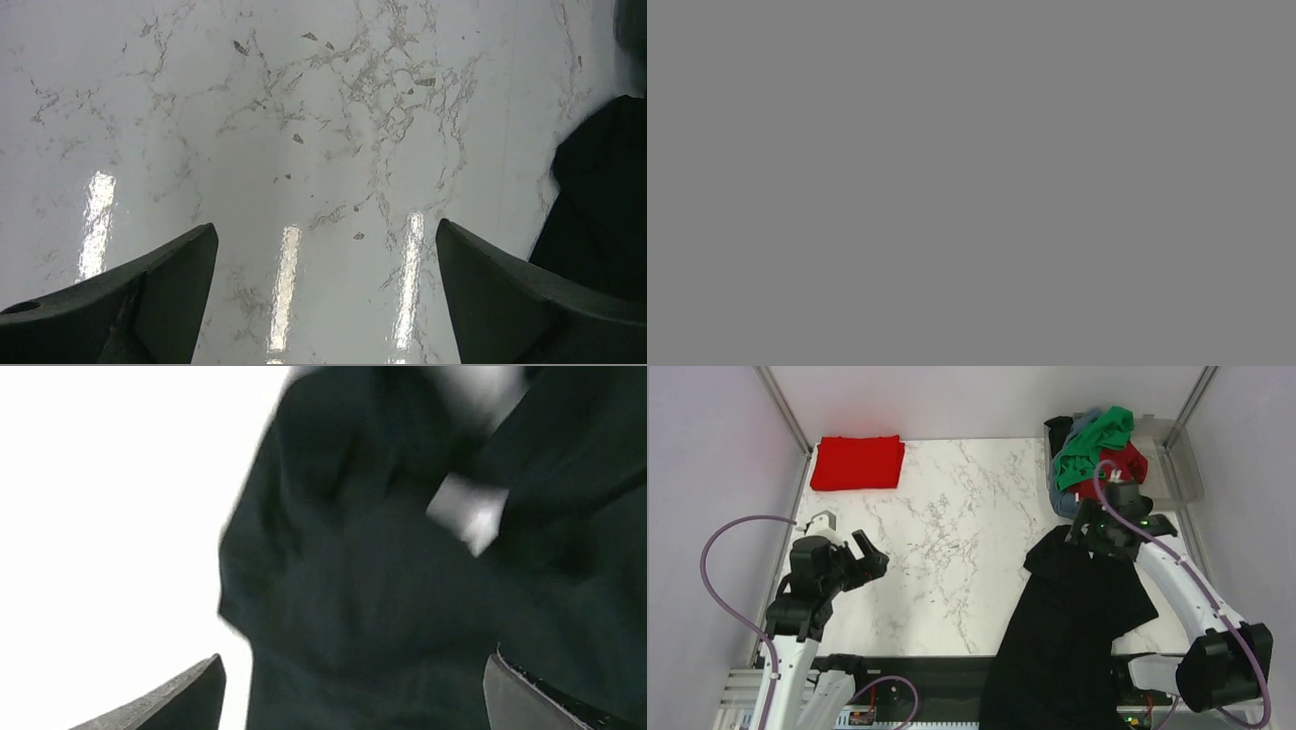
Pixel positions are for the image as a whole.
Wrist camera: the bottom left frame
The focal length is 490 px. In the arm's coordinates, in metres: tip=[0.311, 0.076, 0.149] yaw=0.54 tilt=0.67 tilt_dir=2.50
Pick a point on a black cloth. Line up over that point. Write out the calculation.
Black cloth: pixel (373, 712)
Where the gripper would land: (423, 581)
Error right in the picture ≈ -0.029 m
Error up in the picture ≈ -0.087 m
Picture right, in the arm's axes = (cos(yaw), sin(yaw)) = (cos(0.54), sin(0.54)) = (0.858, 0.514)
Picture up, in the arm's axes = (-sin(yaw), cos(yaw)) = (-0.514, 0.858)
Move = error right · picture right + error up · picture up = -0.029 · (0.858, 0.514) + (-0.087) · (-0.514, 0.858) = (0.020, -0.090) m
Goal = tip + move = (0.311, 0.076) + (0.020, -0.090) = (0.331, -0.014) m
Distance to move = √(0.020² + (-0.090)²) = 0.092 m
Lined up to begin with (within 0.02 m)? 0.092 ≥ 0.02, so no
